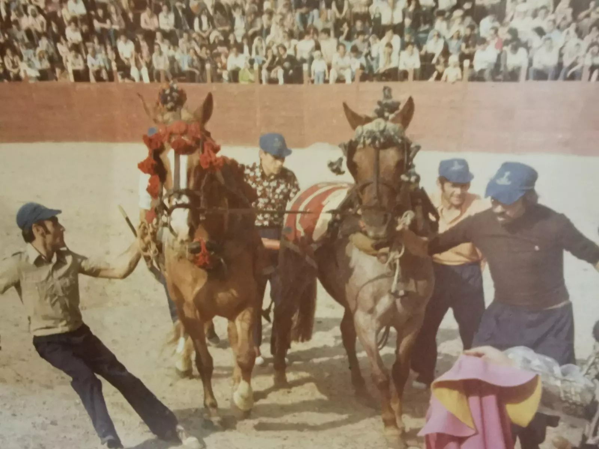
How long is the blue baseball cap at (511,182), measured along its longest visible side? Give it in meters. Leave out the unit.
0.32
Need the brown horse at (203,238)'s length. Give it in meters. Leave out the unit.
2.02
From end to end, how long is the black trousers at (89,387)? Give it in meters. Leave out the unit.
1.09
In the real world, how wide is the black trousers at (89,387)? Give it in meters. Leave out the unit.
0.36
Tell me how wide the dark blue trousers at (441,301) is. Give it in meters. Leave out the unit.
0.34
